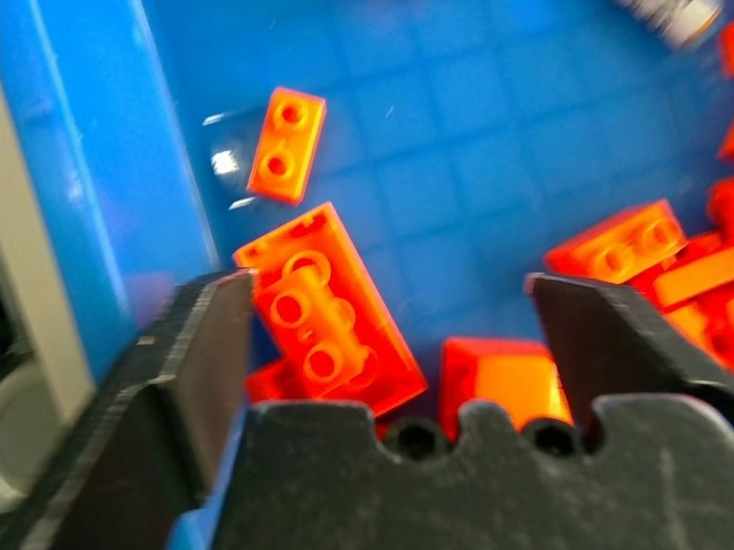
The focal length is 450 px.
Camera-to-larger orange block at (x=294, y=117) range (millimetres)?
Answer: approximately 138 mm
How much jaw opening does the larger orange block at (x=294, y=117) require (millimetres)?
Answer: approximately 17 mm
